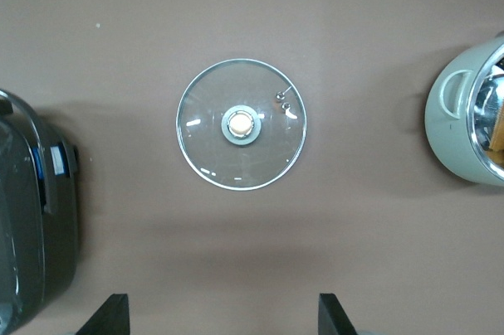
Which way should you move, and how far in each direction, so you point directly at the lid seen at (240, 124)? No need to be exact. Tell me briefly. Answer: Move 0 cm right and 12 cm up.
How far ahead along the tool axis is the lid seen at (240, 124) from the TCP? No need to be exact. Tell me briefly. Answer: 39 cm along the approach axis.
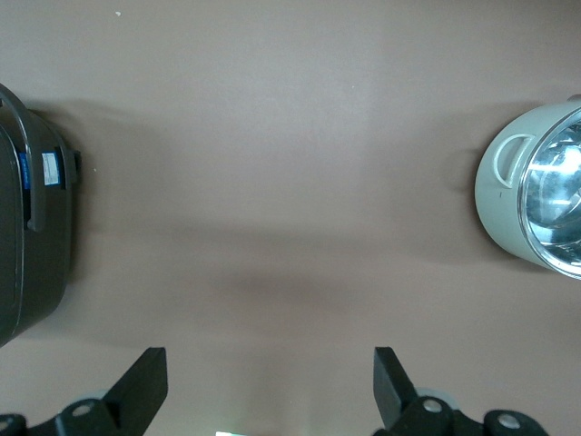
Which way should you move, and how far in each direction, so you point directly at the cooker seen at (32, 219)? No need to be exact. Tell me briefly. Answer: Move 33 cm left and 4 cm up.
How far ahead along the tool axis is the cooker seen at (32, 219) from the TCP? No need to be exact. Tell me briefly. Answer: 29 cm along the approach axis.
